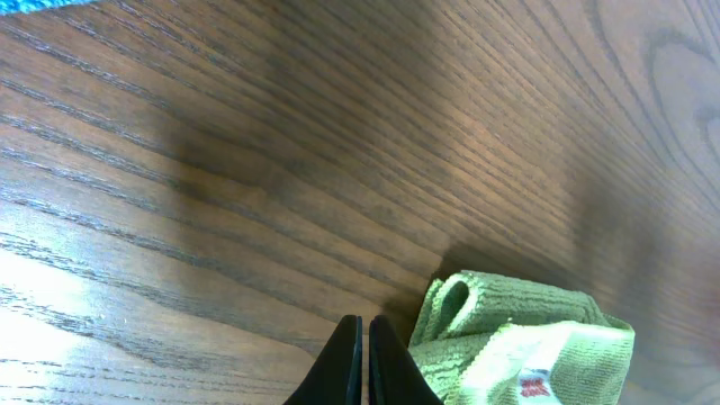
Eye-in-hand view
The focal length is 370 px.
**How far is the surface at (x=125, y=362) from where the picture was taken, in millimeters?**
119mm

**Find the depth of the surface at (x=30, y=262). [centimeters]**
10cm

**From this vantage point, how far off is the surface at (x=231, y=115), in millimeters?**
122mm

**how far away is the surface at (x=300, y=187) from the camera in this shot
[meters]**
0.14m

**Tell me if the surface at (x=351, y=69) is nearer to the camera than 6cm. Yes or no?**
no

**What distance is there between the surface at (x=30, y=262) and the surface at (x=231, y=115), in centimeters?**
7cm

